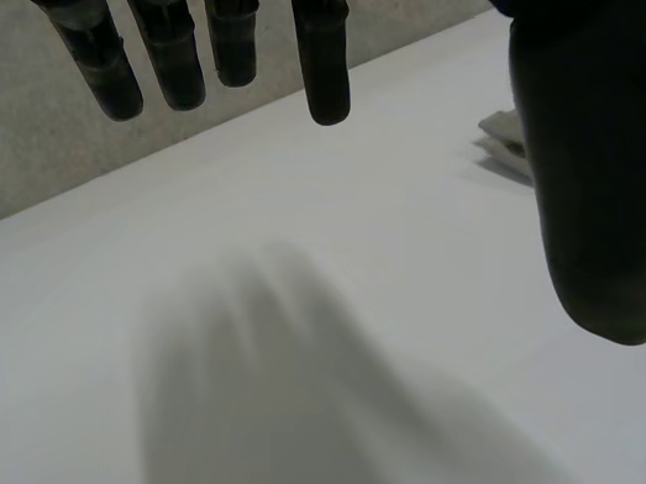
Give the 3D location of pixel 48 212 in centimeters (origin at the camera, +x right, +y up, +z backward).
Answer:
(-30.8, 3.3, -54.5)

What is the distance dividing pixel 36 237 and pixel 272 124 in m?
0.280

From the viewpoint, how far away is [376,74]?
0.613 metres

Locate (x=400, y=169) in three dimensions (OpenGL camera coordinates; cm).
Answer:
(6.3, 5.9, -39.2)

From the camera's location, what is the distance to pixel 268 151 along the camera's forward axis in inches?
19.92

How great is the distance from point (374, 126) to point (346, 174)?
0.090 metres

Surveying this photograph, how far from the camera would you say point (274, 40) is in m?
0.617

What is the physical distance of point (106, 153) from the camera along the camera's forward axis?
58.7 centimetres

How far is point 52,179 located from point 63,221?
9.3 cm

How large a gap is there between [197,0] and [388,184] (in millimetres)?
360

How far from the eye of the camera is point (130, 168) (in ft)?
1.924

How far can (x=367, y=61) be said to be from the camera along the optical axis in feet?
2.209

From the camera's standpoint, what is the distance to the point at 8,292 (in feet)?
1.379

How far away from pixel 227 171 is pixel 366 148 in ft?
0.480

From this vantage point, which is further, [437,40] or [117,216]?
[437,40]

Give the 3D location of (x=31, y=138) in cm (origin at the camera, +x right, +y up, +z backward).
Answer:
(-33.2, 11.8, -55.0)

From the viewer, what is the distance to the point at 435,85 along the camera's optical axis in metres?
0.518

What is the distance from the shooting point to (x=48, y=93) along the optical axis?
21.31 inches

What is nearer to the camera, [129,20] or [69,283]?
[69,283]

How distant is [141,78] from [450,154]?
0.386 meters
